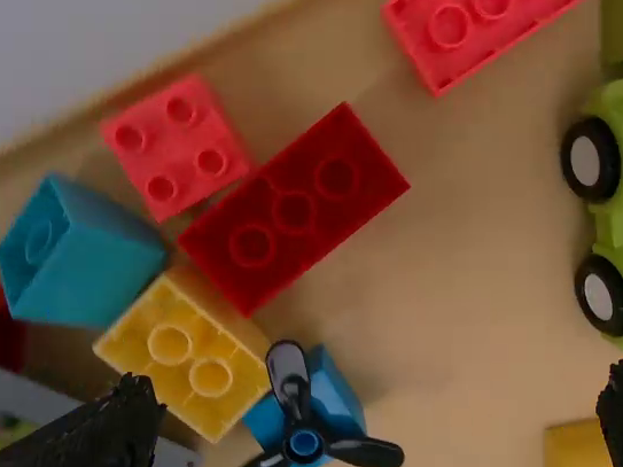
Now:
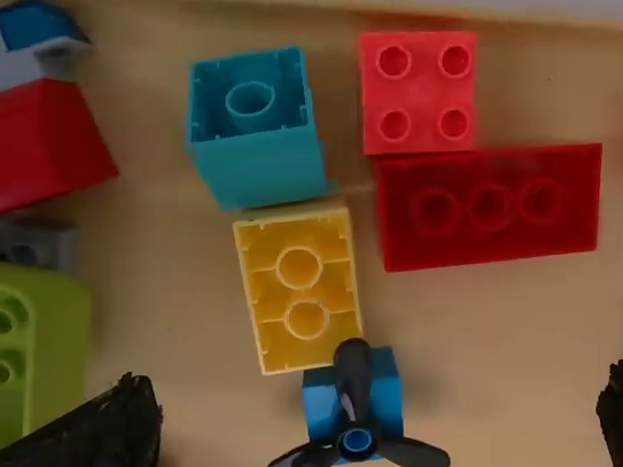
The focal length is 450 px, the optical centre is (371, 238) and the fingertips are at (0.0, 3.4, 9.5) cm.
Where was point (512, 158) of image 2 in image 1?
[285, 159]
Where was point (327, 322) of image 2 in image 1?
[230, 369]
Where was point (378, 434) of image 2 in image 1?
[325, 435]
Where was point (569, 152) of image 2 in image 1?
[325, 124]
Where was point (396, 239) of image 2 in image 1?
[233, 286]
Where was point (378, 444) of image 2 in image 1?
[324, 445]
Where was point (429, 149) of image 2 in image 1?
[204, 194]
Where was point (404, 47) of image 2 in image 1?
[131, 124]
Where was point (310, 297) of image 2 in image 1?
[199, 359]
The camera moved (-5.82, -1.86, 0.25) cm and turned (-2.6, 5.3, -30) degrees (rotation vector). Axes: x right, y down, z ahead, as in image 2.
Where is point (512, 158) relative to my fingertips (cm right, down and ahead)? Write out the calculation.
Match in image 1: (285, 159)
Lens distortion: small
Corrected for the turn = (285, 159) rotated by (2.6, -5.3, 30) degrees = (300, 93)
Shift in x = 300 - 512 = -212 px
Pixels from centre = 300 - 371 = -71 px
Depth = (focal length * move right - pixels from centre * move ahead) / shift = (450 * (-5.82) - (-71) * 0.25) / (-212) = (-2619 - (-17.75)) / (-212) = -2601.25 / (-212) = 12.3 cm
Right of the camera = (x - centre x) * depth / focal length = (512 - 371) * 12.3 / 450 = 3.9 cm
Down from the camera = (y - centre y) * depth / focal length = (158 - 238) * 12.3 / 450 = -2.2 cm
From the fingertips = (right, down, depth) - fingertips = (3.9, -2.2, 12.3) - (0.0, 3.4, 9.5) = (3.9, -5.6, 2.8) cm
If I closed now, would that point be between the fingertips? no
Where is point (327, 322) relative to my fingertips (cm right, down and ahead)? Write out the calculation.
Match in image 1: (230, 369)
Lens distortion: small
Corrected for the turn = (230, 369) rotated by (2.6, -5.3, 30) degrees = (142, 252)
Shift in x = 142 - 327 = -185 px
Pixels from centre = 142 - 371 = -229 px
Depth = (focal length * move right - pixels from centre * move ahead) / shift = (450 * (-5.82) - (-229) * 0.25) / (-185) = (-2619 - (-57.25)) / (-185) = -2561.75 / (-185) = 13.8 cm
Right of the camera = (x - centre x) * depth / focal length = (327 - 371) * 13.8 / 450 = -1.3 cm
Down from the camera = (y - centre y) * depth / focal length = (322 - 238) * 13.8 / 450 = 2.6 cm
From the fingertips = (right, down, depth) - fingertips = (-1.3, 2.6, 13.8) - (0.0, 3.4, 9.5) = (-1.3, -0.8, 4.3) cm
If I closed now, would that point be between the fingertips? no
